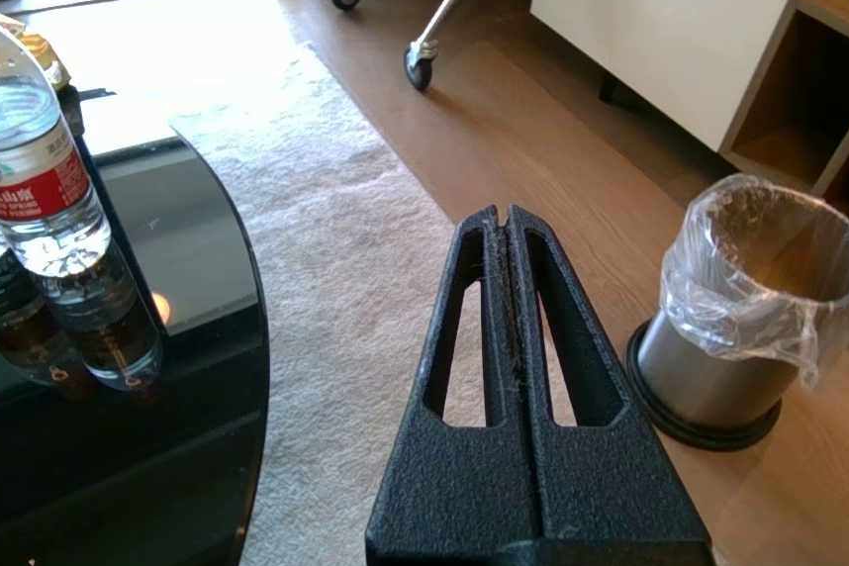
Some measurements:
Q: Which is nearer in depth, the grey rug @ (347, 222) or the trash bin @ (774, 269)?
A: The trash bin
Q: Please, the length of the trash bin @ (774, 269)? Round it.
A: Approximately 14 inches
